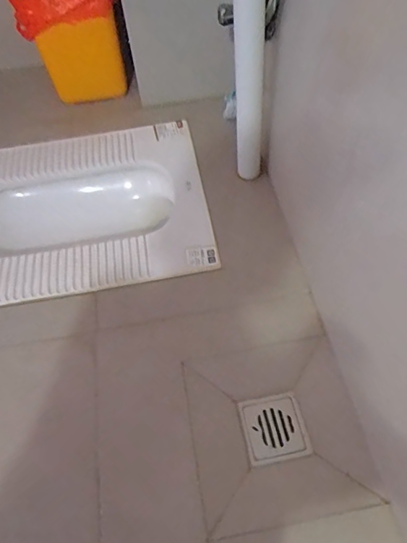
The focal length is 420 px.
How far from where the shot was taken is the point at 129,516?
1.959ft

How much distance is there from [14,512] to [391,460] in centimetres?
54.2

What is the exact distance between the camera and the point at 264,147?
87.7 cm

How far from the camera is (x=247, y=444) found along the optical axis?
2.090 feet

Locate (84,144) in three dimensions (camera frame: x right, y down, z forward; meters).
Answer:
(-0.298, -0.321, 1.044)

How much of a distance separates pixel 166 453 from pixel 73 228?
1.891 ft

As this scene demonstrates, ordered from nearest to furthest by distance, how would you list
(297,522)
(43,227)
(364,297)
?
1. (297,522)
2. (364,297)
3. (43,227)

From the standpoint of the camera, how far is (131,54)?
101.1 cm

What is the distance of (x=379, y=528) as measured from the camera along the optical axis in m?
0.556

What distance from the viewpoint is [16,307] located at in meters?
0.775

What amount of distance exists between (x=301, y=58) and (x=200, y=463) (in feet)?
2.206

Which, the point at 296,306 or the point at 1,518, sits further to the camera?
the point at 296,306

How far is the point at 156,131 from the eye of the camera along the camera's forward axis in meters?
1.044

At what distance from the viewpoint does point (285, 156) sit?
0.823 meters

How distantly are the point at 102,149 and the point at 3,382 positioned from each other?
1.942 feet

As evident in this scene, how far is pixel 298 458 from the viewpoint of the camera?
0.624 meters

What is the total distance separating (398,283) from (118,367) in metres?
0.513

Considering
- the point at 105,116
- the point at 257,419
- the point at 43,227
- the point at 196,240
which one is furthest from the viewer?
the point at 105,116

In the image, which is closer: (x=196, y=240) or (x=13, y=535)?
(x=13, y=535)

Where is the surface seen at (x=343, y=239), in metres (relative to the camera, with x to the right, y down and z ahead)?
(0.266, -0.061, 0.789)

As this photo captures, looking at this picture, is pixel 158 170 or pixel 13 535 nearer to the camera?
pixel 13 535

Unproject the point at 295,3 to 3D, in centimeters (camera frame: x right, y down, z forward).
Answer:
(14.4, -41.9, 63.8)

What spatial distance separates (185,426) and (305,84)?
613mm
